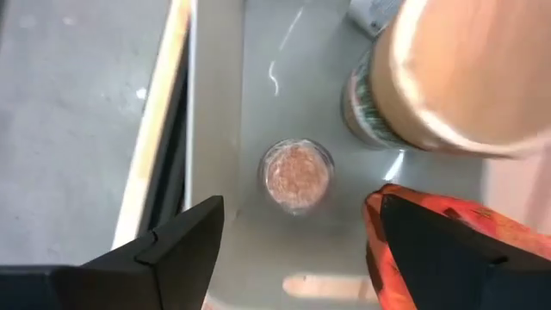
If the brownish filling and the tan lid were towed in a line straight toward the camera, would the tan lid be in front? yes
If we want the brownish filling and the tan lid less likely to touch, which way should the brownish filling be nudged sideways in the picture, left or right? left
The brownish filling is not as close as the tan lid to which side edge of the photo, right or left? right
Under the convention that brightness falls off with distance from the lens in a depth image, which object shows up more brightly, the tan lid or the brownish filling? the tan lid
